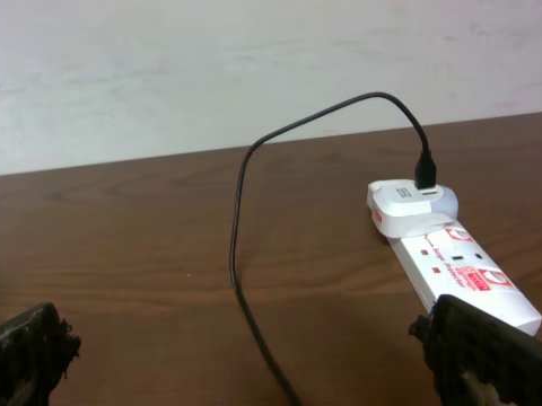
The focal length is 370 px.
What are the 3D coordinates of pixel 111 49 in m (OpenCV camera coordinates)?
(-0.239, -0.230, 0.524)

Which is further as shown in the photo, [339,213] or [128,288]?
[339,213]

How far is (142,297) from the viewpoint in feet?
1.114

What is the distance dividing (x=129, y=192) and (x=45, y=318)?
18.66 inches

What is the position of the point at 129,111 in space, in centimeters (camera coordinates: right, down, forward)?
(-23.0, -14.9, 57.5)

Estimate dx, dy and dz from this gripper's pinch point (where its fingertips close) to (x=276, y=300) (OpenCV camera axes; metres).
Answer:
(0.012, 0.051, 0.227)

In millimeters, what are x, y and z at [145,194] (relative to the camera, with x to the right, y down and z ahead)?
(-182, -12, 514)

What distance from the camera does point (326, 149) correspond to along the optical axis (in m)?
0.564

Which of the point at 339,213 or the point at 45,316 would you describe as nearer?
the point at 45,316

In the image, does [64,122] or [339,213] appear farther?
[64,122]

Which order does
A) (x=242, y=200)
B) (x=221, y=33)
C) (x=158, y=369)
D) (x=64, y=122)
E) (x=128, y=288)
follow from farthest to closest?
1. (x=64, y=122)
2. (x=221, y=33)
3. (x=242, y=200)
4. (x=128, y=288)
5. (x=158, y=369)

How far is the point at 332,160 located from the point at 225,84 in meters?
0.201

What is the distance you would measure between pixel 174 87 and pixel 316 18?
23.1 cm

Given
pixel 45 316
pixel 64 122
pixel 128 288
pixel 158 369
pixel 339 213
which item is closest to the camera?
pixel 45 316

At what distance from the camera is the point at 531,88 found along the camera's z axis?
0.577 meters

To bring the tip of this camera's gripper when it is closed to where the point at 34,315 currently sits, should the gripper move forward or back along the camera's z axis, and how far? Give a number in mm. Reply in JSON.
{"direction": "back", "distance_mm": 18}

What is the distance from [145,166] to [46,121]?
18.1cm

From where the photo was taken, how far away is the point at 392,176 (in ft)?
1.553

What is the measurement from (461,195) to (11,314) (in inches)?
19.30

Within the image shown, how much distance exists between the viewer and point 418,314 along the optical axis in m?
0.296

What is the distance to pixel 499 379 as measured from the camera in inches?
2.89

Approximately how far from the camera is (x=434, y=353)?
9.6cm

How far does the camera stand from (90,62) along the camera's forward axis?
53.3 centimetres

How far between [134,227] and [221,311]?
19.2cm

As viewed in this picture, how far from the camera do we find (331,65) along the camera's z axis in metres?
0.549

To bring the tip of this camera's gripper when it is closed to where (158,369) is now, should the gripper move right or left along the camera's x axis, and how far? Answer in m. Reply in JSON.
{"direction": "left", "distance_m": 0.078}

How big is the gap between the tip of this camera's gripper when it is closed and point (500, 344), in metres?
0.057
